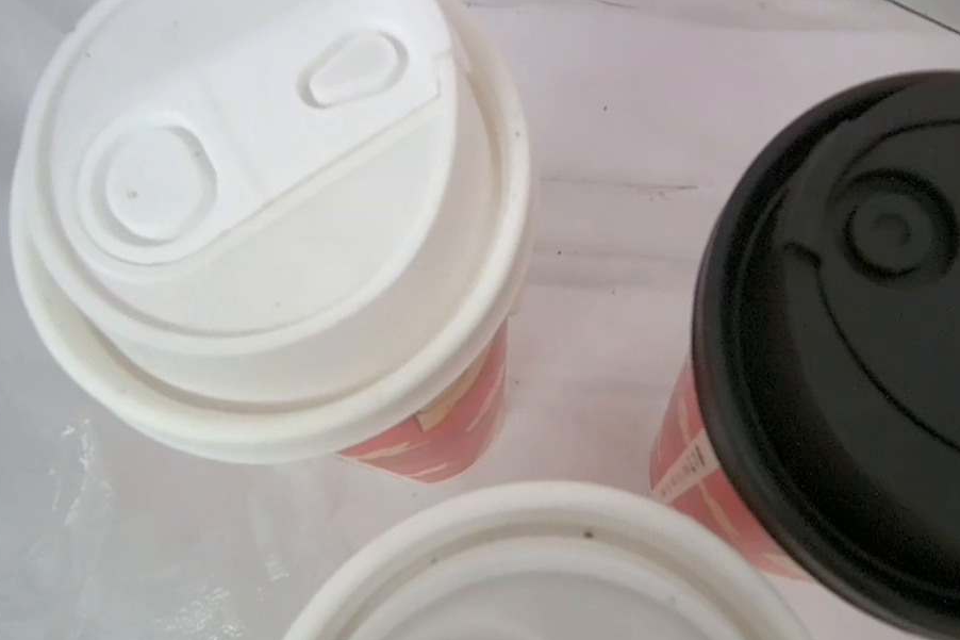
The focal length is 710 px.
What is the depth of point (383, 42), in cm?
11.1
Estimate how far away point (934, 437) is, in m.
0.096
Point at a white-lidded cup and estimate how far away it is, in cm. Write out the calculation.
Pixel: (276, 187)
Edges: (16, 168), (529, 216)
Size in pixels = √((529 - 16)² + (216 - 168)²) = 515 px
Actual size ≈ 7.9 cm
Depth = focal length · actual size / size in pixels = 710 · 7.9 / 515 = 10.9 cm
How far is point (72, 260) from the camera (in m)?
0.108
